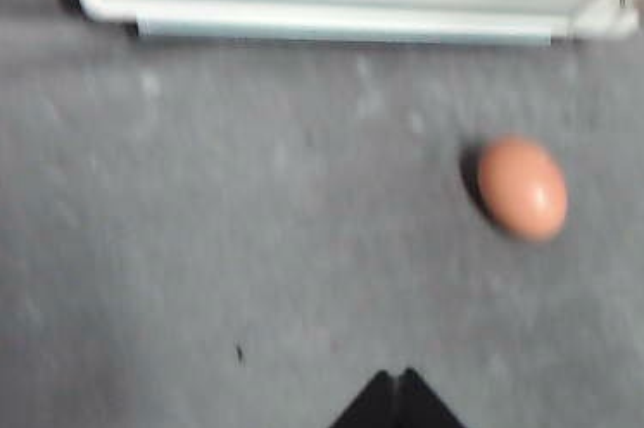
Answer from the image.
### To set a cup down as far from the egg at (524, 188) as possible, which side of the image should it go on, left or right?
Left

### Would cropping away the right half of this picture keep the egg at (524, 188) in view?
No

